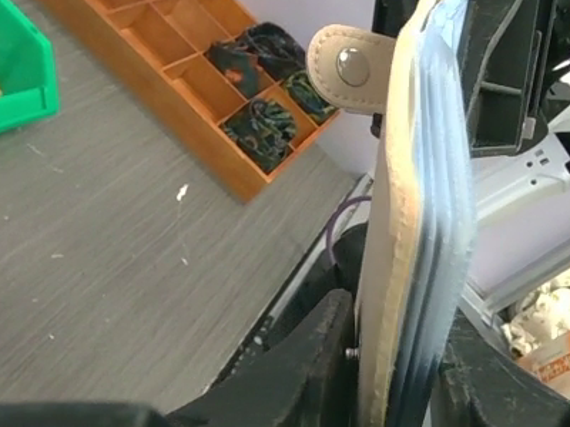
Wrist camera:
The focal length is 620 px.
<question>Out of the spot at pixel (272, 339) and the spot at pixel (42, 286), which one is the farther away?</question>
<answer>the spot at pixel (272, 339)</answer>
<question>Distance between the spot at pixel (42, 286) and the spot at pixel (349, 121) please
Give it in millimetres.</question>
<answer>approx. 525 mm</answer>
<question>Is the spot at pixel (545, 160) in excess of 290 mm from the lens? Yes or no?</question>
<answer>yes</answer>
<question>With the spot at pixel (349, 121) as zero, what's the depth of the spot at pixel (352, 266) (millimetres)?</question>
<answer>approx. -298 mm</answer>
